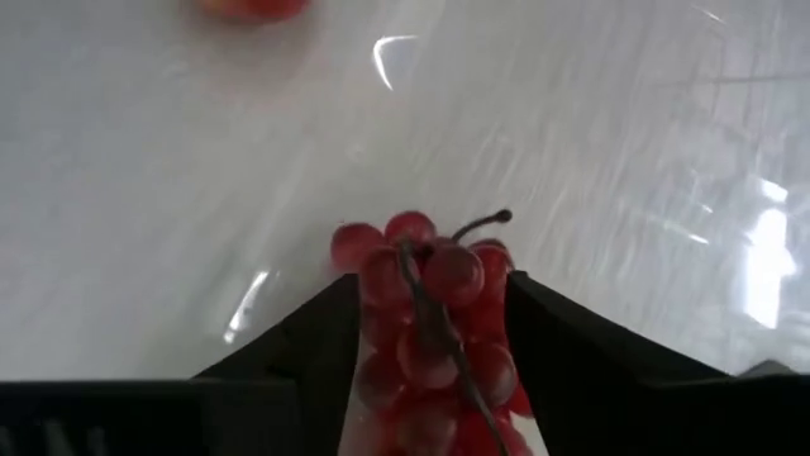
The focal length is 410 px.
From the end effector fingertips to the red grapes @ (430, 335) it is 0.010 metres.
